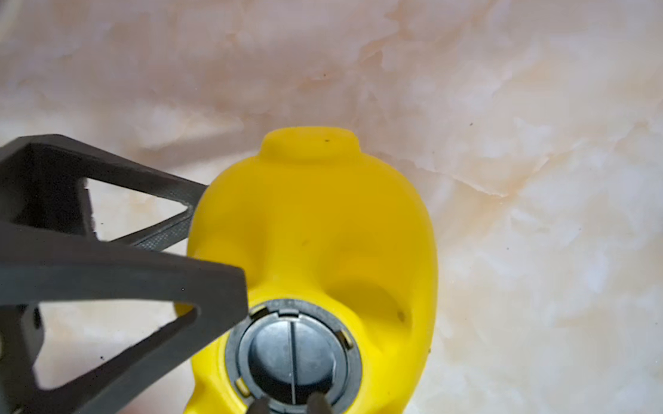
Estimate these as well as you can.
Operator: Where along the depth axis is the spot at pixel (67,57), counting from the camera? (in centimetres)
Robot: 23.0 cm
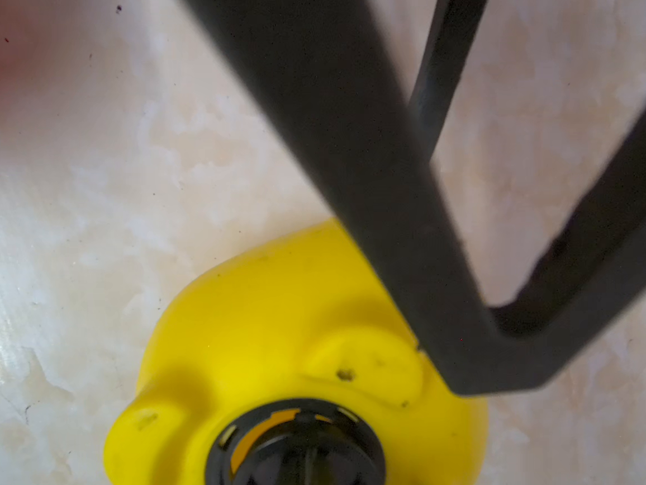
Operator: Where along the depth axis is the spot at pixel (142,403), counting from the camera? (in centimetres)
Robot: 8.2 cm
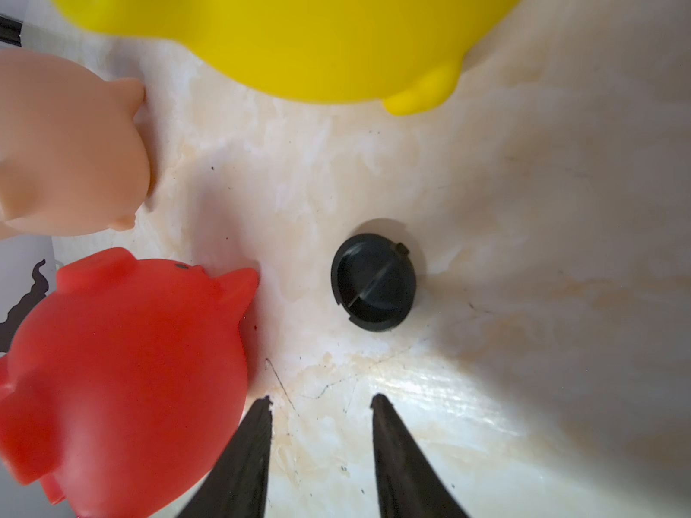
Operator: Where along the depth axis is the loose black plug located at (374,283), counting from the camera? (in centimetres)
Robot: 12.0 cm
